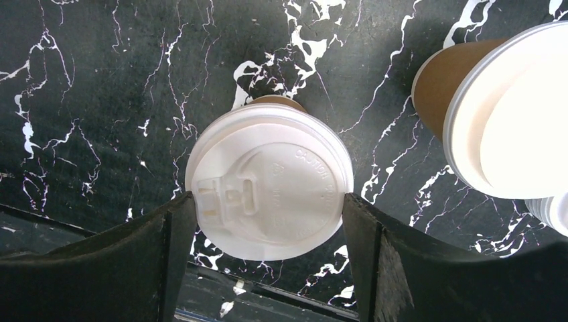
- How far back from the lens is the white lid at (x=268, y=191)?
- About 14.1 cm.
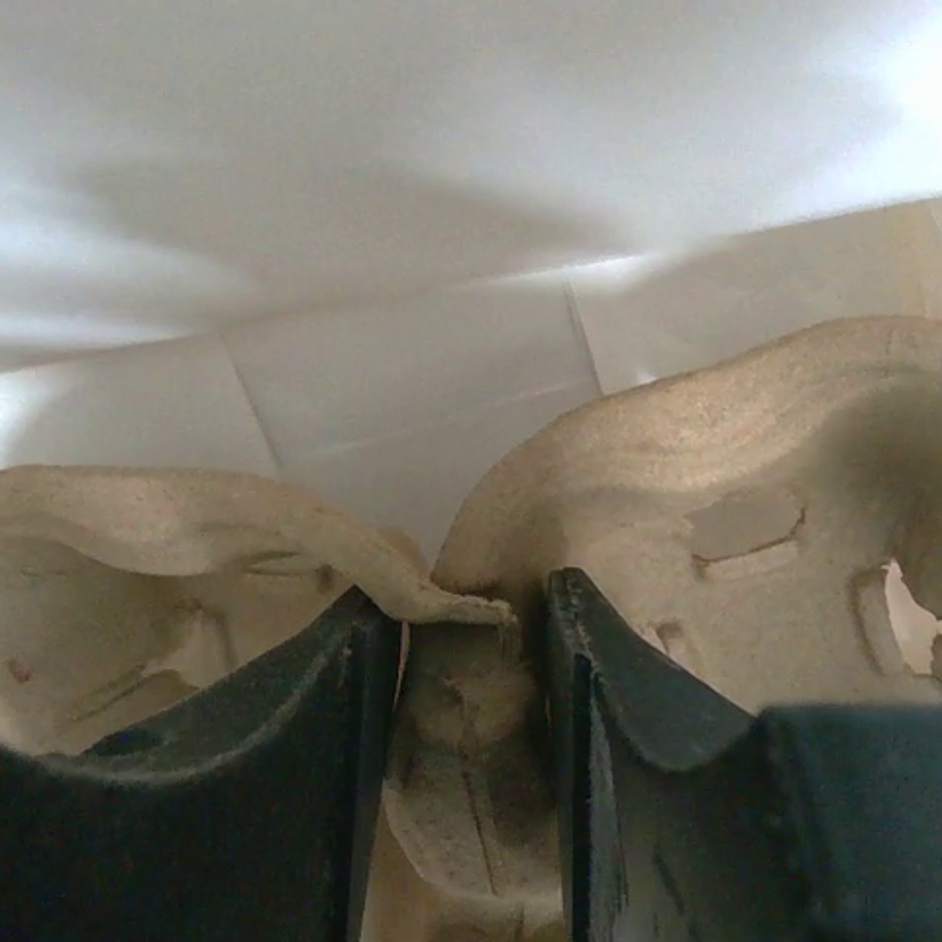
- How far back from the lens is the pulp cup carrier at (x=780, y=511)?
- About 15.3 cm.
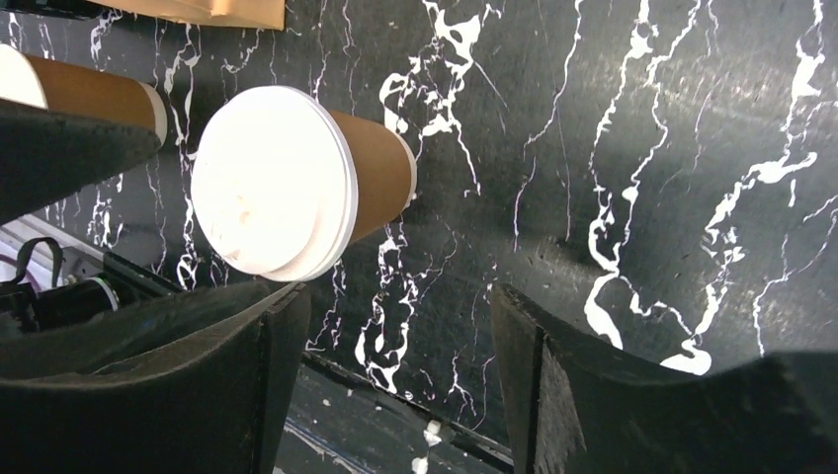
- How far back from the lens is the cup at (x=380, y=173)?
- About 22.0 cm.
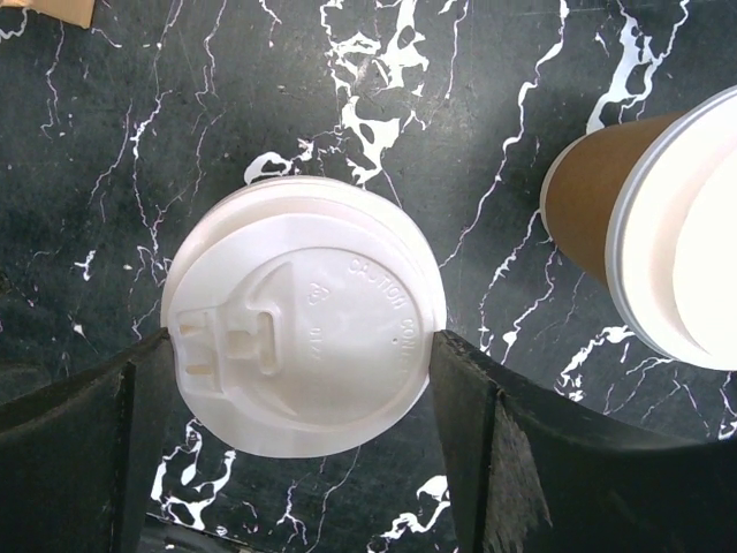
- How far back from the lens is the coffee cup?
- About 13.8 cm.
